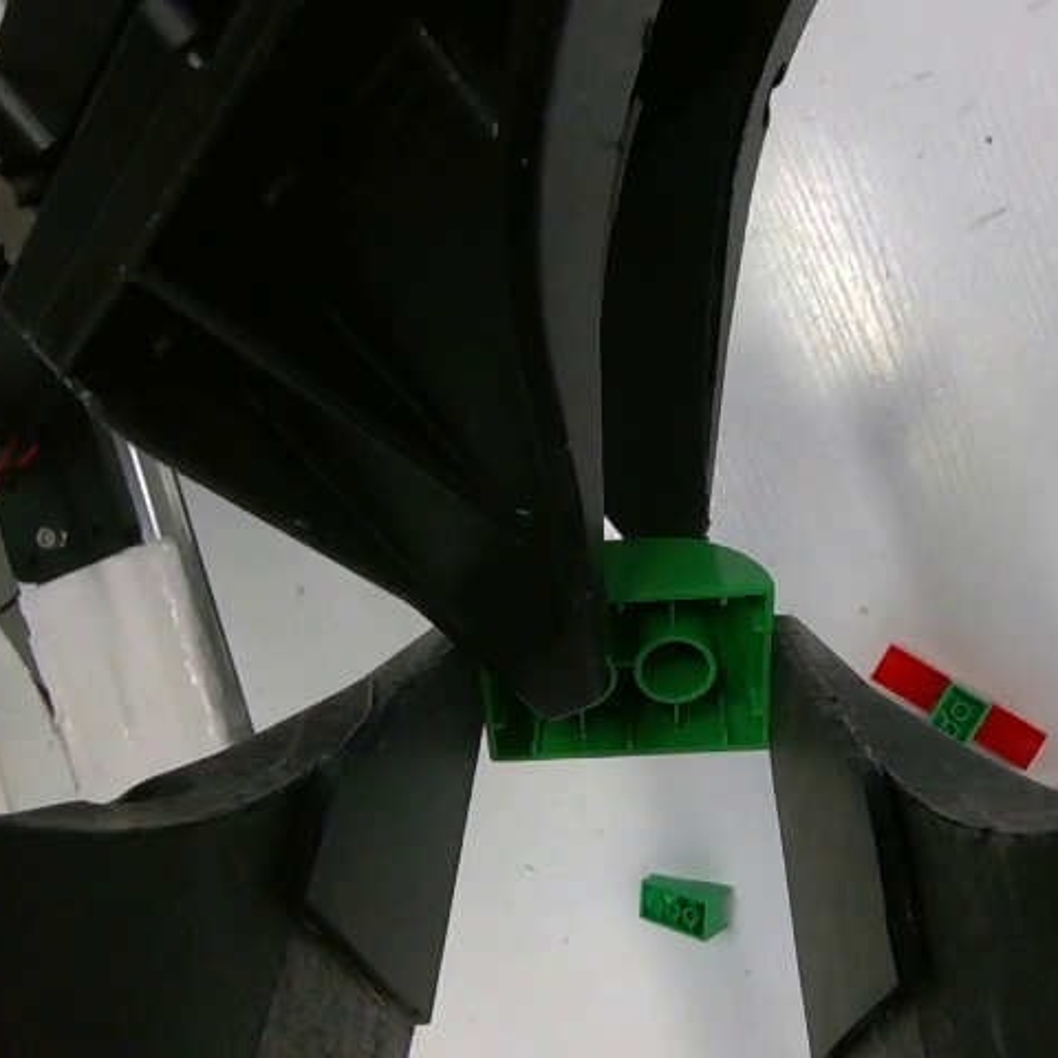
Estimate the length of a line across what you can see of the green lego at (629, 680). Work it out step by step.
Physical span ≈ 3.5 cm
Edge pixels: (623, 543), (633, 755)
Span in the image = √((633 − 623)² + (755 − 543)²) = 212 px
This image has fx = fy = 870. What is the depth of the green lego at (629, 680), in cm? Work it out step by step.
Depth = focal length × physical span ÷ span in the image = 870 × 3.5 ÷ 212 = 14.4 cm
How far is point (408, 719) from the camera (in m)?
0.105
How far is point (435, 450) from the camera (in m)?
0.104
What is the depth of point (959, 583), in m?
0.334
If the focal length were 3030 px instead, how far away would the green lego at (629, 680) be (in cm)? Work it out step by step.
Depth = focal length × physical span ÷ span in the image = 3030 × 3.5 ÷ 212 = 50.0 cm
